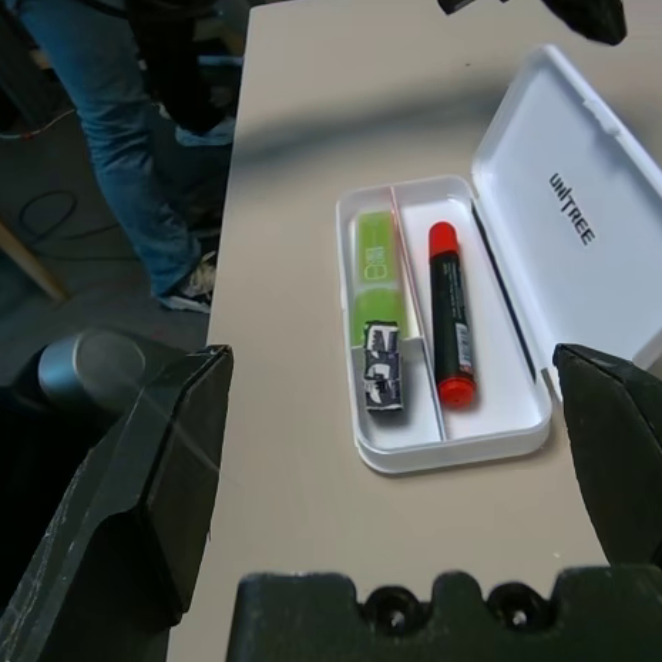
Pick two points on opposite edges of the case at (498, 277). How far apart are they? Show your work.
True size: about 15.3 cm
Opposite edges: (350, 389), (653, 162)
Apparent size = sqrt((653 - 350)^2 + (389 - 162)^2) = 379 px
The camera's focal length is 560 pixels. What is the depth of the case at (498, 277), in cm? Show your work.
Depth = focal length * true size / apparent size = 560 * 15.3 / 379 = 22.6 cm
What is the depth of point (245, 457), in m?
0.25
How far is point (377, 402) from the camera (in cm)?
24.7
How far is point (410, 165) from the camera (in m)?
0.39
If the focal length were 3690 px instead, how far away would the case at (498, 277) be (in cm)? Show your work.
Depth = focal length * true size / apparent size = 3690 * 15.3 / 379 = 149.0 cm
